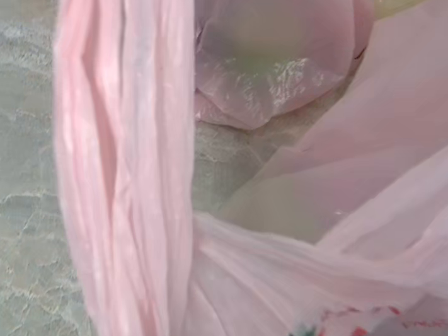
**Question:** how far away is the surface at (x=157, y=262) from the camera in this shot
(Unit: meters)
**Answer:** I'd estimate 0.094 m.

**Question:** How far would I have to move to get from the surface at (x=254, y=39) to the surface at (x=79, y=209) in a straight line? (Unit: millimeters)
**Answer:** Best guess: 277 mm.

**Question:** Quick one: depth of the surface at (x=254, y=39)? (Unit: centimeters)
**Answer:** It's 34.1 cm away.

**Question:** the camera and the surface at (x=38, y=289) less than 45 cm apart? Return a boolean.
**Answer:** true

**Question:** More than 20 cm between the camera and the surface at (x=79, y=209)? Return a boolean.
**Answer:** false

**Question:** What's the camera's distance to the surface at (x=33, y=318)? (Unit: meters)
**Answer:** About 0.269 m.

